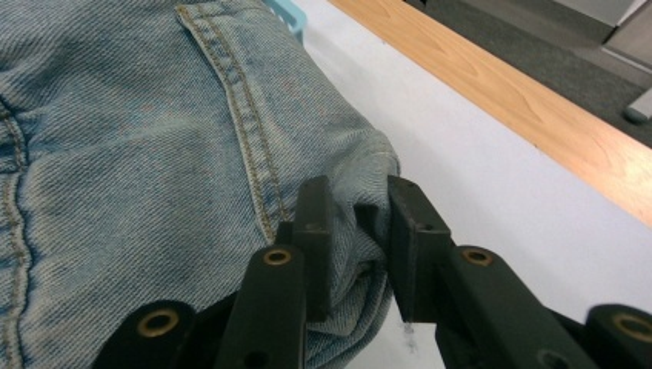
lens-to-point at (529, 43) distance = 131.0 cm
the point at (329, 131)/the point at (460, 188) farther from lens = The point at (460, 188)
measured depth of the point at (454, 225) = 25.8 cm
distance camera to the point at (540, 176) = 27.7 cm
the point at (497, 105) observed depth = 33.9 cm
the point at (71, 319) z distance from camera = 8.7 cm
